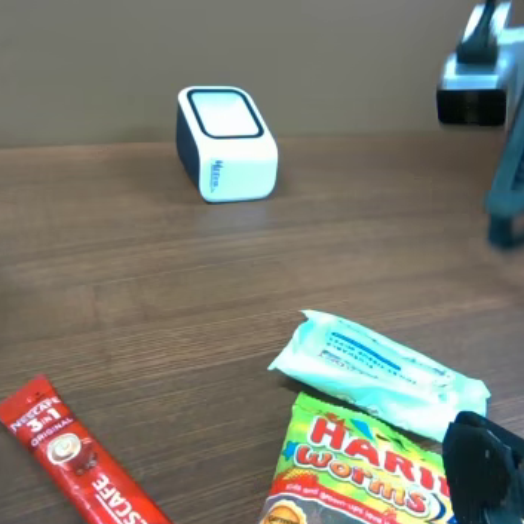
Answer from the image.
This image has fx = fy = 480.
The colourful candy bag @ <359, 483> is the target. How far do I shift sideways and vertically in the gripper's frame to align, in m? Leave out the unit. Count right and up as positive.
[0.077, -0.130]
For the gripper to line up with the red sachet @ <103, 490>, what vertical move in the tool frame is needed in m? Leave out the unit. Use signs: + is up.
-0.135
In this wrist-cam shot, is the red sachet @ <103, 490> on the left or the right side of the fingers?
left
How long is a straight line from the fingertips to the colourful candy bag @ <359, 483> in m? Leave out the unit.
0.180
